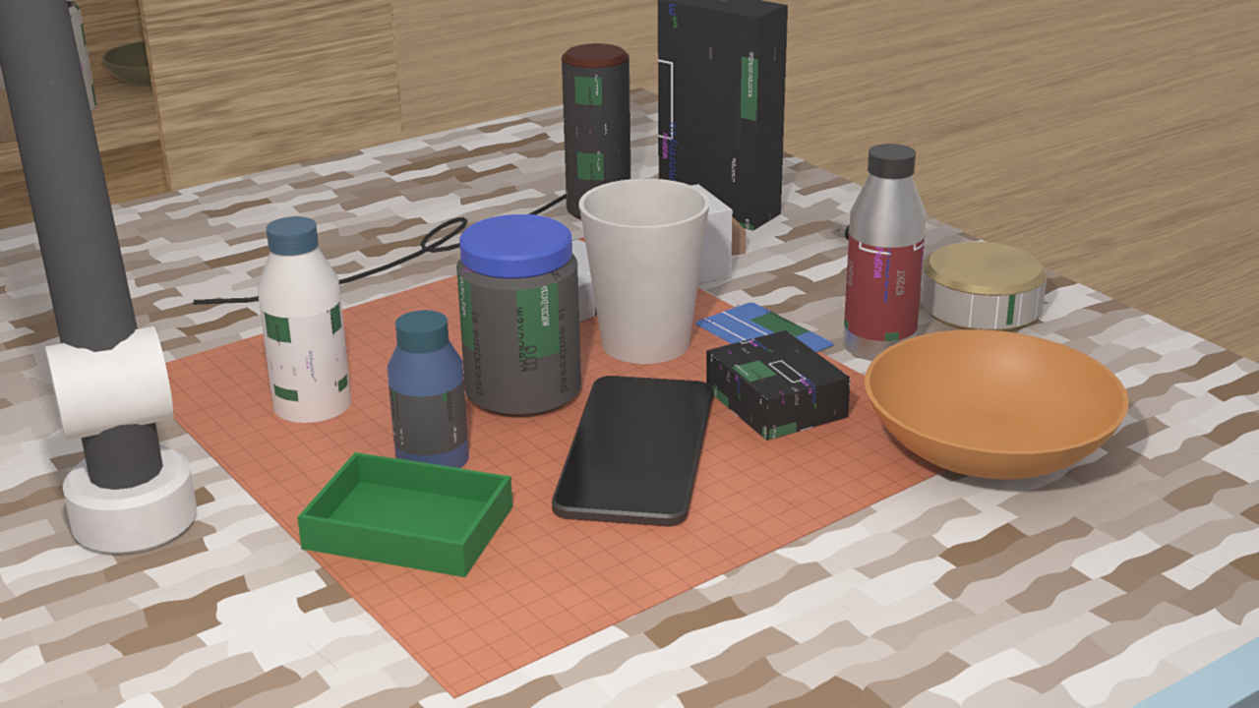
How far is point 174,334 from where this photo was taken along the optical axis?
110.4 centimetres

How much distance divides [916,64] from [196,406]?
3.583 metres

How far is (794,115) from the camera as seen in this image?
3968mm

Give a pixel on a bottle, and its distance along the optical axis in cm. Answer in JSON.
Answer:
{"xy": [884, 255], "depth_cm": 102.1}

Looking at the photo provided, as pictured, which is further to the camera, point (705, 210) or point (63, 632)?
point (705, 210)

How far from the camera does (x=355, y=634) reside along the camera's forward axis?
31.51 inches

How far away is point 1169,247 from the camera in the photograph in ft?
10.549

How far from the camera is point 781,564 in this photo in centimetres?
85.0

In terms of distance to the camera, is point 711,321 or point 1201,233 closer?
point 711,321

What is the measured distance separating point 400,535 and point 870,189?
1.261 ft

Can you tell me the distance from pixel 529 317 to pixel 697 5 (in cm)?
36.6

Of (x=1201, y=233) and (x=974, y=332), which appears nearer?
(x=974, y=332)

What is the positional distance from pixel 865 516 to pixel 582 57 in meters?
0.489

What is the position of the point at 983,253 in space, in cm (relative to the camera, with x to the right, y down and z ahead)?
(25.1, -7.2, 112.4)

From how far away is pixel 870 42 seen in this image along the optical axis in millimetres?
4520

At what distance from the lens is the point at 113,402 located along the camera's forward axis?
83.0 cm

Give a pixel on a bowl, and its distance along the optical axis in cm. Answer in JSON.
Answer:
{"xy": [995, 401], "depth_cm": 98.9}

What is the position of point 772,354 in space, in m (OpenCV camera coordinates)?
(0.090, 0.000, 1.000)

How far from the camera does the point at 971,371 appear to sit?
999 millimetres
